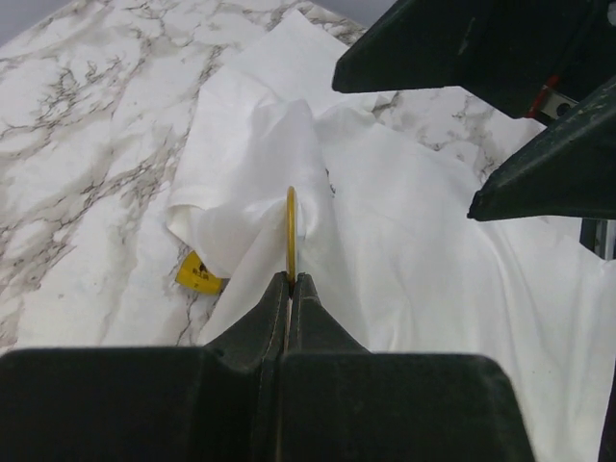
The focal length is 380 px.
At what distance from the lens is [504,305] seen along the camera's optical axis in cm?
39.5

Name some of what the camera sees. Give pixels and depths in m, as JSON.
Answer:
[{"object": "yellow collar tag", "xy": [199, 274], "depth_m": 0.334}]

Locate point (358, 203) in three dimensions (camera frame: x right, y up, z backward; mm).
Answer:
(53, 35, -418)

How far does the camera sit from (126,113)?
0.42 meters

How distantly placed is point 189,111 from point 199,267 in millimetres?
202

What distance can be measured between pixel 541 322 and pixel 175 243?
1.258 ft

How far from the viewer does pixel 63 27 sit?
45.7cm

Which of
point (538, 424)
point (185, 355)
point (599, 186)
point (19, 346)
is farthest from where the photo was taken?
point (538, 424)

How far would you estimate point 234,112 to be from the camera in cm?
43.9

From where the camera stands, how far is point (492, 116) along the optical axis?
0.53 meters

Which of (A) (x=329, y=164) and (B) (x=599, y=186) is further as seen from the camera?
(A) (x=329, y=164)

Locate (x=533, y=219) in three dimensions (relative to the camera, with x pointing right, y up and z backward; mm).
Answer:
(271, 19, -454)

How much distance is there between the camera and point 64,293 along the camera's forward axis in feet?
1.06

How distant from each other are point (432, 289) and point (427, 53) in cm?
27.2

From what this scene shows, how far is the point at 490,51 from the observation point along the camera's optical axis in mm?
173

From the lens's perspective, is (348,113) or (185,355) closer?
(185,355)

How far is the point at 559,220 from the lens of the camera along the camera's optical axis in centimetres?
46.5

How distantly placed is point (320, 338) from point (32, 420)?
60 mm
